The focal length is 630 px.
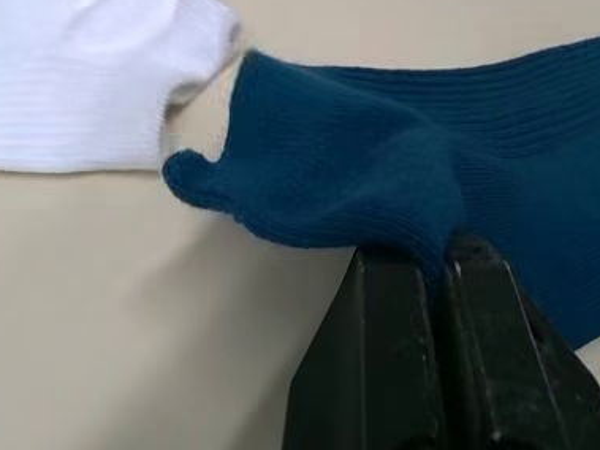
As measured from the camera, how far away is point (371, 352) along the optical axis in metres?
0.064

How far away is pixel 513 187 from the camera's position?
5.06 inches

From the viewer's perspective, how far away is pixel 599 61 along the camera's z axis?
159 millimetres

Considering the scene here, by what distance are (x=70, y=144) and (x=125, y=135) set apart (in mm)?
14

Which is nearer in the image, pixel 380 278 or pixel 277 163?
pixel 380 278

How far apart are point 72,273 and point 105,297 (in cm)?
1.0

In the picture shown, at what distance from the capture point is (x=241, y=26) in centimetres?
19.8

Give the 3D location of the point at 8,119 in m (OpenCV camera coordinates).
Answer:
(-0.072, -0.026, 0.160)

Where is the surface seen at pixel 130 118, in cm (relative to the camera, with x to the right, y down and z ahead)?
(-4.2, -2.7, 16.0)

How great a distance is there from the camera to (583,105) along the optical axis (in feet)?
0.492

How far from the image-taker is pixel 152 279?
0.463 feet

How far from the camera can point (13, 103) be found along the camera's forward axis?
163 millimetres

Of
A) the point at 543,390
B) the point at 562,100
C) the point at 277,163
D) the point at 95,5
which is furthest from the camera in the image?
the point at 95,5

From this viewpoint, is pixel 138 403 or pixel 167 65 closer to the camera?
pixel 138 403

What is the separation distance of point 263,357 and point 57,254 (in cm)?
5.2

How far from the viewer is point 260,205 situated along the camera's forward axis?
110mm

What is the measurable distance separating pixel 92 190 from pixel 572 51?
0.422ft

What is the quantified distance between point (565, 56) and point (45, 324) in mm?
141

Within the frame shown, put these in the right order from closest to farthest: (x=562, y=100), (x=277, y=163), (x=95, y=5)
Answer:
(x=277, y=163)
(x=562, y=100)
(x=95, y=5)

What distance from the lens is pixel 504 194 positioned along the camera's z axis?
12.6 centimetres

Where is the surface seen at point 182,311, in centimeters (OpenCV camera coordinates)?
(-2.5, 1.8, 13.6)

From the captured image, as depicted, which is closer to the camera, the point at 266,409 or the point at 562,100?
the point at 266,409
